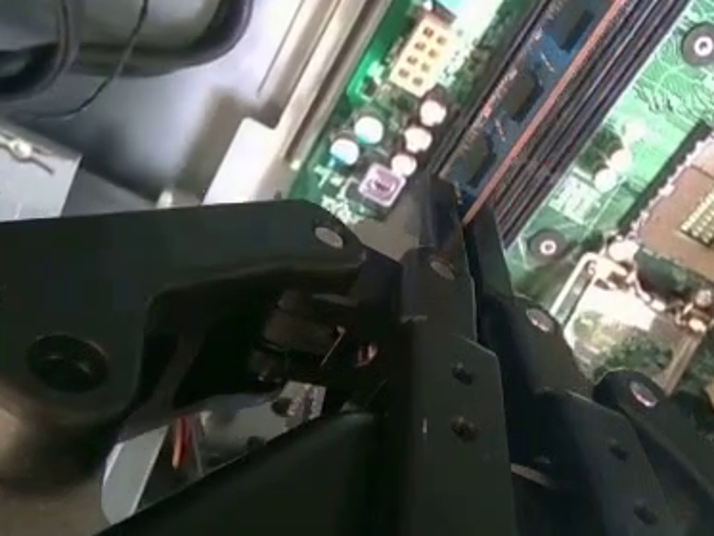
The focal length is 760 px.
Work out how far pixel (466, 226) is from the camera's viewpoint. About 0.147 metres
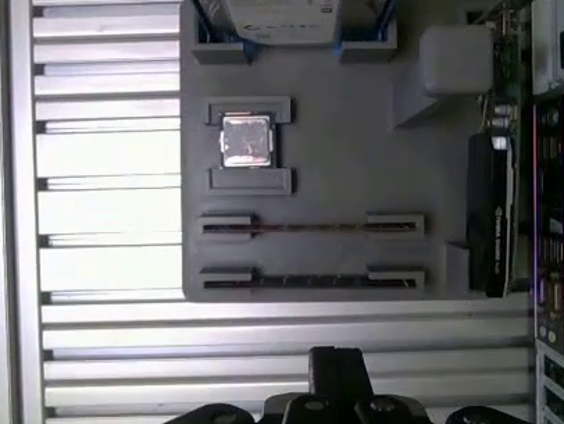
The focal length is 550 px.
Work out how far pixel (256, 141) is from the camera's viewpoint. About 0.354 metres
